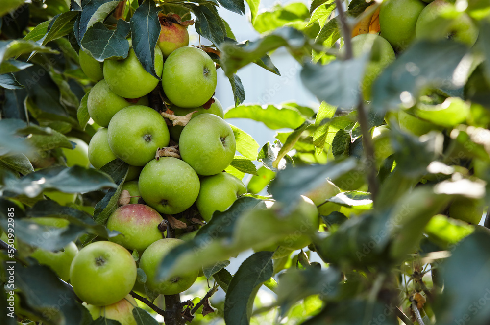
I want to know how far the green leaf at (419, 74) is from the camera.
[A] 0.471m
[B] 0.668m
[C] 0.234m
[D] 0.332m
[A]
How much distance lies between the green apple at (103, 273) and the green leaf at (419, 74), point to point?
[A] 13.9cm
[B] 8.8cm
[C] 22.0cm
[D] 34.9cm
[D]
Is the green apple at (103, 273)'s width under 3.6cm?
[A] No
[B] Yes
[A]
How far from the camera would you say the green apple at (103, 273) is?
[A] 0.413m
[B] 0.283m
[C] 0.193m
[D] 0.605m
[D]
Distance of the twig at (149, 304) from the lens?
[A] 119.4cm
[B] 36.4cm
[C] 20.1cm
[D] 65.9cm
[D]
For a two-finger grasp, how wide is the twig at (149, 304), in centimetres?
0.6cm
